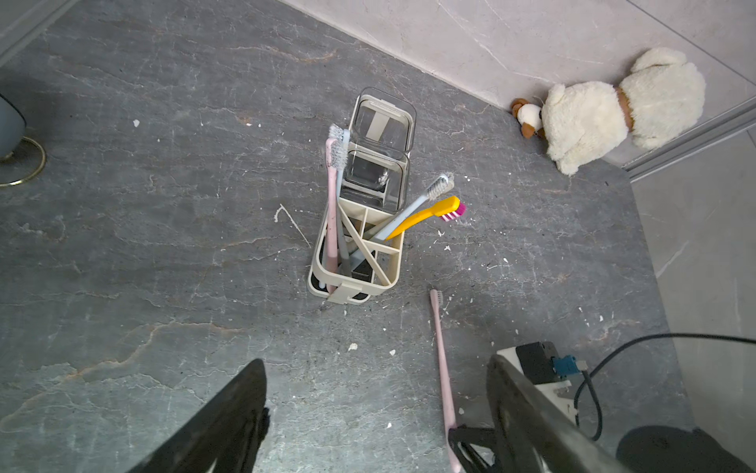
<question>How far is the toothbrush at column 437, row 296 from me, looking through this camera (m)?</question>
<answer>~0.38 meters</answer>
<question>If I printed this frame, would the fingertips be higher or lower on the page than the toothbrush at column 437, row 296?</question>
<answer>lower</answer>
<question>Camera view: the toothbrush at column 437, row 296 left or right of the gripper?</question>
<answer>right</answer>
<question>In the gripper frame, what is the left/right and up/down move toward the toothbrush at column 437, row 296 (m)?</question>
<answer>right: 0.09 meters / down: 0.17 meters</answer>
